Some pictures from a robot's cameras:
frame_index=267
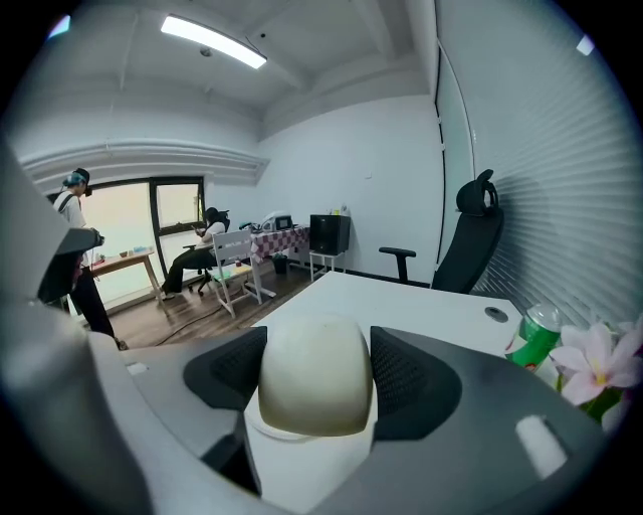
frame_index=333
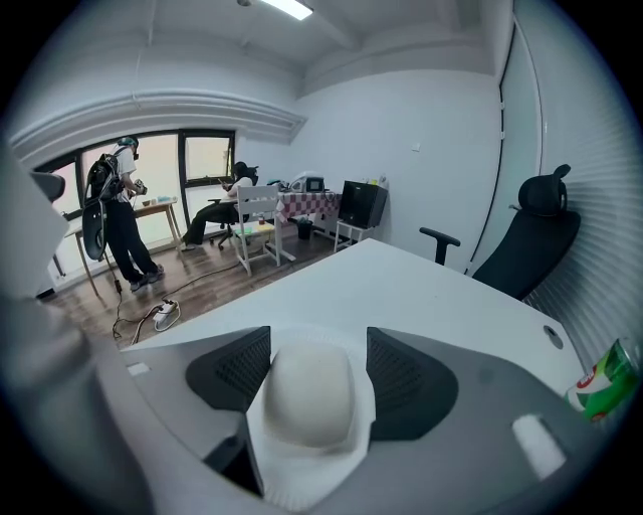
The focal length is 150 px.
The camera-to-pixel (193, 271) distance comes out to 4.7 feet.
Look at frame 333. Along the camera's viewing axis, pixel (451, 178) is 3.9 feet out.
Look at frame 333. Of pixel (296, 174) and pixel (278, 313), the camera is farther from pixel (296, 174).
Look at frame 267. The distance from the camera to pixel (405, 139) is 4.7 feet.
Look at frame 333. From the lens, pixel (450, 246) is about 4.6 feet away.
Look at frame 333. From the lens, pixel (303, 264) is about 5.8 feet away.
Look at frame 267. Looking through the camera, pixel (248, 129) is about 8.0 feet away.
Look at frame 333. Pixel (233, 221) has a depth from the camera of 6.4 feet.
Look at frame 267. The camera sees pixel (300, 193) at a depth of 8.0 feet.
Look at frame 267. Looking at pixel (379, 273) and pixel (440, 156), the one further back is pixel (379, 273).
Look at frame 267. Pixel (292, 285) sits 6.9 feet from the camera.
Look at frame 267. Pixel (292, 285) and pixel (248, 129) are 10.6 feet apart.
